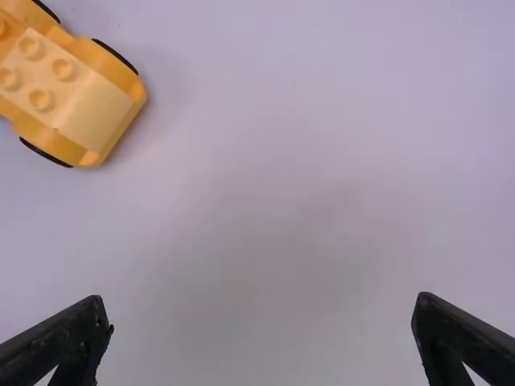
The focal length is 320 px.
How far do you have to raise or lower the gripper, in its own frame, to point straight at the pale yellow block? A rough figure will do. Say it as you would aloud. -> six centimetres up
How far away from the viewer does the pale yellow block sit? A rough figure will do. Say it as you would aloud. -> thirteen centimetres
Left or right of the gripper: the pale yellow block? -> left
